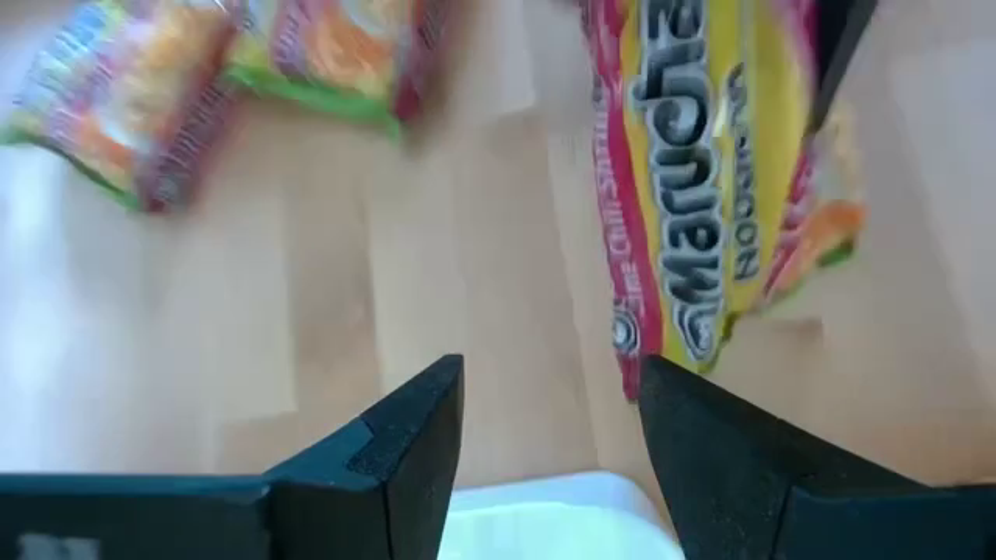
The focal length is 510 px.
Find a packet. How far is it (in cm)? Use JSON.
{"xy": [122, 103], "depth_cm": 25.1}
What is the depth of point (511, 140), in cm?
23.6
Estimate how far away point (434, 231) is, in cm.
23.9
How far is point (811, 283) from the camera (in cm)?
19.6
